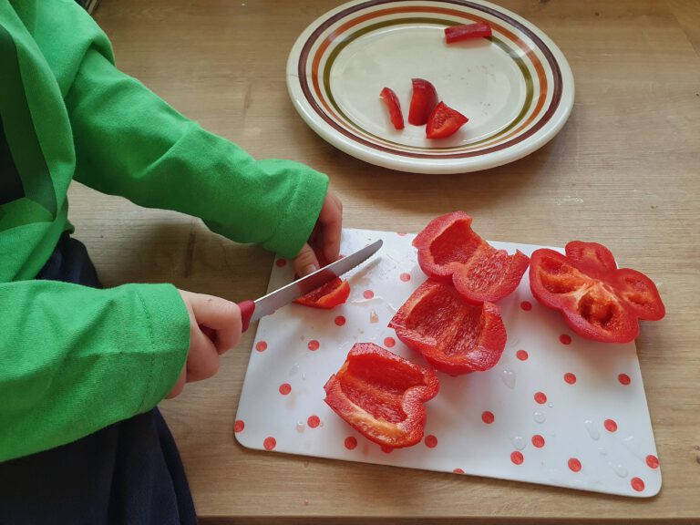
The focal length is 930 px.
Can you tell how far the knife is from the camera? -> 0.610 m
How far are the knife located at (302, 285) and the white cutting board located at (460, 405) from each other? -> 0.128 m
For this image, determine the depth of the white cutting board. -> 0.579 m
Of the red bell pepper located at (594, 292) and the spot at (238, 107), which lies nearer to the camera? -> the red bell pepper located at (594, 292)
is the spot at (136, 355) further away than 0.3 m from cam
Reply YES or NO. -> YES
Tell me how far into the scene the spot at (352, 442) sits, measured from the camera. -> 0.564 m
So how far away from us is the spot at (346, 401) in this picture? -> 0.562 m
